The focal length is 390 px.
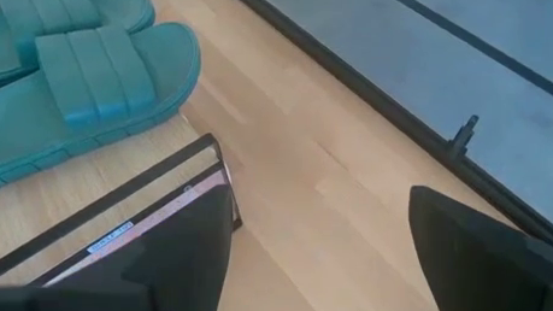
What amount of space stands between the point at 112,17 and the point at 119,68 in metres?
0.070

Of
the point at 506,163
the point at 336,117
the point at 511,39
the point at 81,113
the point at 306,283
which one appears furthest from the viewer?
the point at 511,39

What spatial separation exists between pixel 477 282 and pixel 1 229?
1.132ft

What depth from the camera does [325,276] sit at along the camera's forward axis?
0.425 meters

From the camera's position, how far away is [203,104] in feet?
1.803

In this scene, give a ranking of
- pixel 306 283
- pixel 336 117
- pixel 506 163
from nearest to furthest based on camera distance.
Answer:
pixel 306 283
pixel 336 117
pixel 506 163

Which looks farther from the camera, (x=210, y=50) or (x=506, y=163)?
(x=506, y=163)

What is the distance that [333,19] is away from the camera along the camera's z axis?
1.862 metres

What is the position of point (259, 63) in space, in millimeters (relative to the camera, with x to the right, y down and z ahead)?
(-25, -138, 587)

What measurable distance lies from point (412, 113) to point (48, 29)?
1.378 ft

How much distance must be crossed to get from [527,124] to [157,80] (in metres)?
1.633

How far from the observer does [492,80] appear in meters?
1.652

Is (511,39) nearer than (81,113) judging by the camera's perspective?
No

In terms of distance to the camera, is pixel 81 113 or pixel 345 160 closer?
pixel 81 113

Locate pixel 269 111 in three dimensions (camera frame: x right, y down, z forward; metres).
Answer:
(-0.009, -0.061, 0.541)

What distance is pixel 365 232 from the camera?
449 millimetres

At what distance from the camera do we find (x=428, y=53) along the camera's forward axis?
1738 millimetres

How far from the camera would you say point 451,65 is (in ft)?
5.580

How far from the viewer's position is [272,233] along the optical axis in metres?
0.451

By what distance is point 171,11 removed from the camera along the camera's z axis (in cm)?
65.2

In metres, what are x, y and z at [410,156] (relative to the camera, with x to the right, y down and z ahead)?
(0.171, 0.000, 0.498)

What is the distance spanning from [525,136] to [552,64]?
45.8cm

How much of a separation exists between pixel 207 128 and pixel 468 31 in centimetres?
170.0
